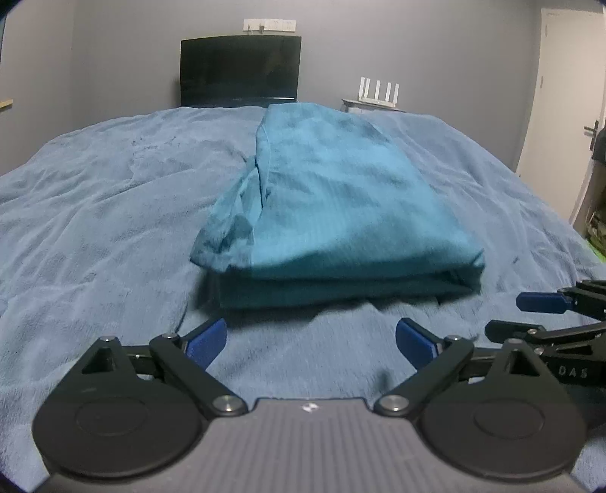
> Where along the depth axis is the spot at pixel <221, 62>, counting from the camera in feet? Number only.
4.9
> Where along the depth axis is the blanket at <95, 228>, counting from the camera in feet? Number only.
1.0
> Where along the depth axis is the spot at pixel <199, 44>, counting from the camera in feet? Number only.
4.5
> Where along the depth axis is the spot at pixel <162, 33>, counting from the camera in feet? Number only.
4.6
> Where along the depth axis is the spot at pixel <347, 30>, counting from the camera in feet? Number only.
5.0
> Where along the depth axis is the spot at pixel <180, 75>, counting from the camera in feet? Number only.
4.9
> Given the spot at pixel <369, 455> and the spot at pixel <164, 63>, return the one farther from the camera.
spot at pixel <164, 63>
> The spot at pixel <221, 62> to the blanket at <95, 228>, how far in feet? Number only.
5.6
